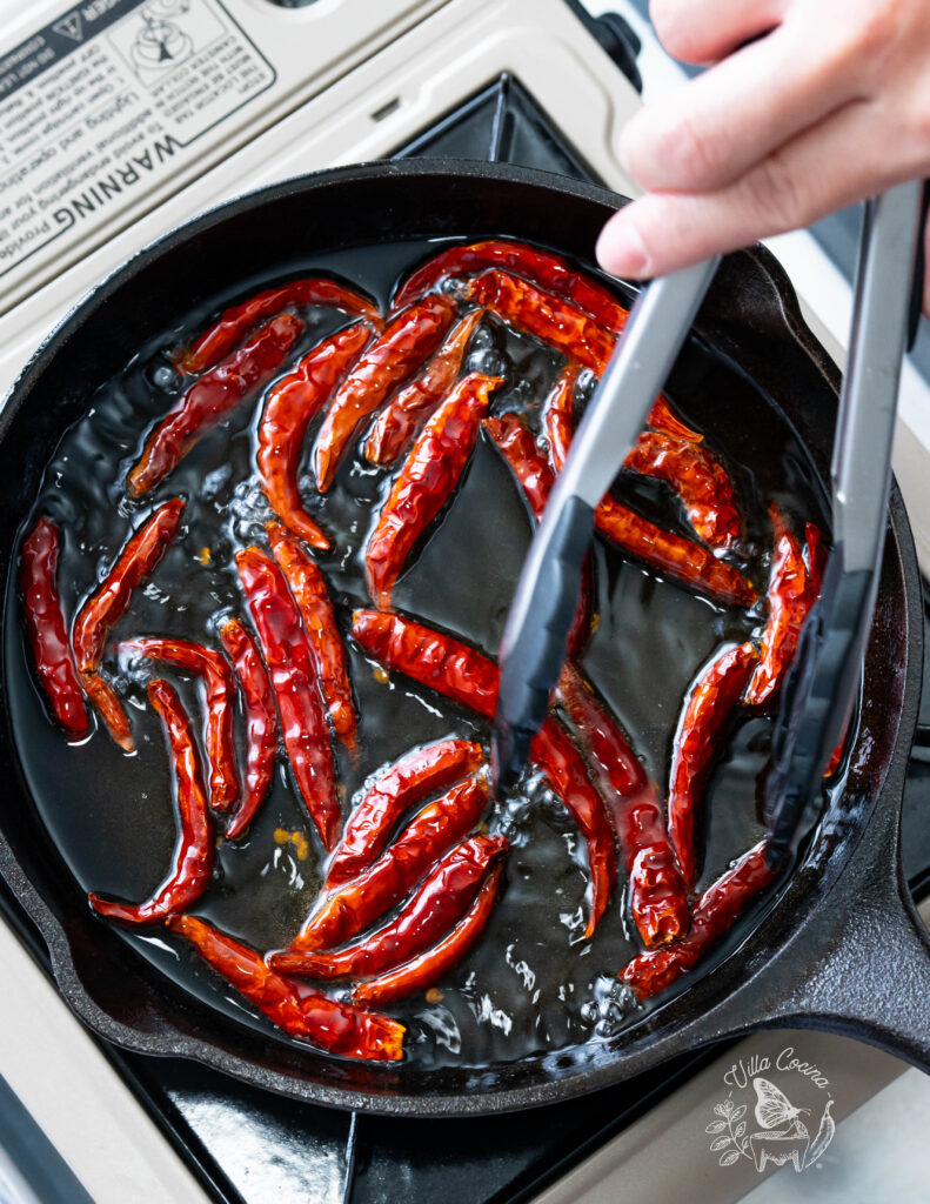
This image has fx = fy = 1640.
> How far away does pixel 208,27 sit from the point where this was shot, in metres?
0.462
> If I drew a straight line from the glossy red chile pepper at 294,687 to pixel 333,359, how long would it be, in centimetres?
9.1
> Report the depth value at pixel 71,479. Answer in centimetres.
44.0
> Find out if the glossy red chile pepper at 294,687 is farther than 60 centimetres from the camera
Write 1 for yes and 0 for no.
0
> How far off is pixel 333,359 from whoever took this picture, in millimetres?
447
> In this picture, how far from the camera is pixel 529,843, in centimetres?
42.1
